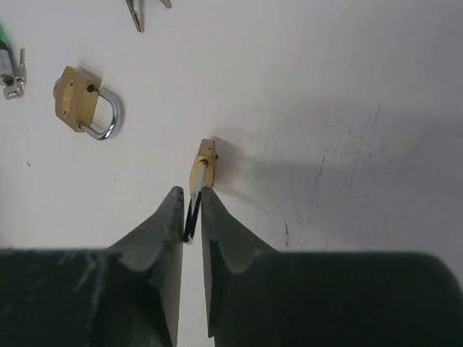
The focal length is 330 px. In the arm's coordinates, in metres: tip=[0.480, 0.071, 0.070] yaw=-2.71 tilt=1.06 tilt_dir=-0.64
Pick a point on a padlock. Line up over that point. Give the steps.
Padlock: at (207, 155)
Spot straight below the gripper: (248, 185)
Gap right in the image ≈ -0.015 m
Gap up in the image ≈ 0.017 m
Image right, in the arm's axes = (cos(yaw), sin(yaw)) = (cos(-2.71), sin(-2.71)) = (-0.908, -0.418)
Image up, in the arm's axes = (-sin(yaw), cos(yaw)) = (0.418, -0.908)
Move = gap right * image right + gap up * image up = -0.015 * (-0.908, -0.418) + 0.017 * (0.418, -0.908) = (0.021, -0.009) m
Target = tip + move = (0.480, 0.071) + (0.021, -0.009) = (0.501, 0.062) m
Length of the move = sqrt(0.021^2 + (-0.009)^2) = 0.023 m
Lined up before the move (within 0.02 m)? 0.023 >= 0.02, so no
